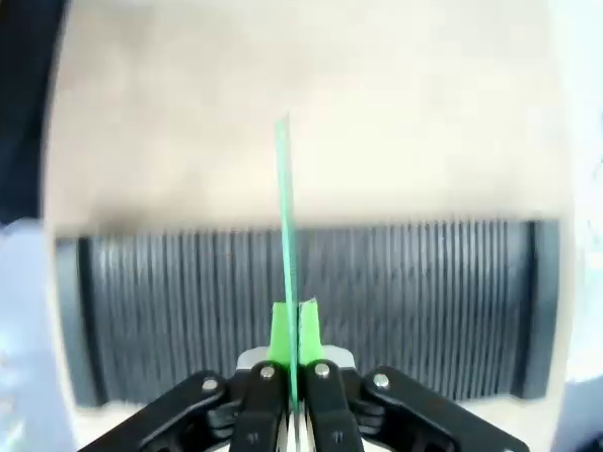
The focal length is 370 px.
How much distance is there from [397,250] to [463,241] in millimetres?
63

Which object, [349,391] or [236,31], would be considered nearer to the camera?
[349,391]

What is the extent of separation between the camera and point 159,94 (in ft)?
1.11

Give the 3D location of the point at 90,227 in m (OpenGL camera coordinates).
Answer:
(-0.221, -0.002, -0.342)

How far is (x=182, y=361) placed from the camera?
0.32 metres

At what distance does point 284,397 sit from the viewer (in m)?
0.10

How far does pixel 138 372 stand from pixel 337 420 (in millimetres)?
301

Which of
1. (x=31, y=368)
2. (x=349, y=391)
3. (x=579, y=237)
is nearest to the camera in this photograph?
(x=349, y=391)

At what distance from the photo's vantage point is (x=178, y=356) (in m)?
0.32

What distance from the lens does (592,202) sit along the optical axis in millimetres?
329

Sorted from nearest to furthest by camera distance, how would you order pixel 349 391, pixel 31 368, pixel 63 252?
1. pixel 349 391
2. pixel 63 252
3. pixel 31 368

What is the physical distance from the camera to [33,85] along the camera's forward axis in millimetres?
348

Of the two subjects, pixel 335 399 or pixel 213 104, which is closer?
pixel 335 399

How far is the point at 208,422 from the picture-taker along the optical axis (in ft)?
0.31

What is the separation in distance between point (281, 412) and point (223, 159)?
0.921 feet

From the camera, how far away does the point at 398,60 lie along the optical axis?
32.9 centimetres

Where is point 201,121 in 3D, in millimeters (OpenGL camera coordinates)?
(-97, 102, -337)

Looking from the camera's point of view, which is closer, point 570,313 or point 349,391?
point 349,391

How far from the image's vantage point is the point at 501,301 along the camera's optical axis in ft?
1.00

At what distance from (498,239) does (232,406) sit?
0.965ft

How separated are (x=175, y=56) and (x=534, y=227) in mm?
389

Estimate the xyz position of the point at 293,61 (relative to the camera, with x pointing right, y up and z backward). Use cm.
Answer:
(-0.8, 16.0, -33.2)

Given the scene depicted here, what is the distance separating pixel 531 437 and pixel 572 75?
43.1 centimetres
